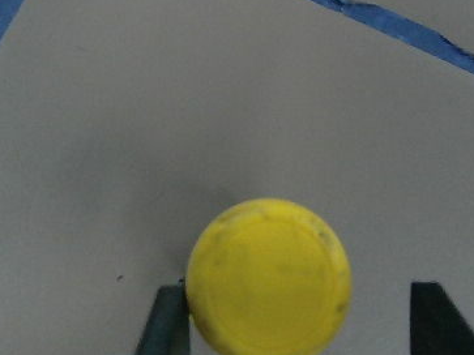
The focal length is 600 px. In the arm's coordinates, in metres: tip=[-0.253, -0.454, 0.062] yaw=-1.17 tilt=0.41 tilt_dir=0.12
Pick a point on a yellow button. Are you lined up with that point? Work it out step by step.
Yellow button: at (269, 281)
Spot straight below the gripper: (299, 320)
Gap right in the picture ≈ -0.011 m
Gap up in the picture ≈ 0.010 m
Picture right, in the arm's axes = (cos(yaw), sin(yaw)) = (cos(-1.17), sin(-1.17)) = (0.390, -0.921)
Picture up, in the arm's axes = (-sin(yaw), cos(yaw)) = (0.921, 0.390)
Move = gap right × picture right + gap up × picture up = -0.011 × (0.390, -0.921) + 0.010 × (0.921, 0.390) = (0.005, 0.014) m
Target = tip + move = (-0.253, -0.454) + (0.005, 0.014) = (-0.248, -0.440) m
Length of the move = √(0.005² + 0.014²) = 0.015 m
Lined up (within 0.02 m)? 0.015 < 0.02, so yes
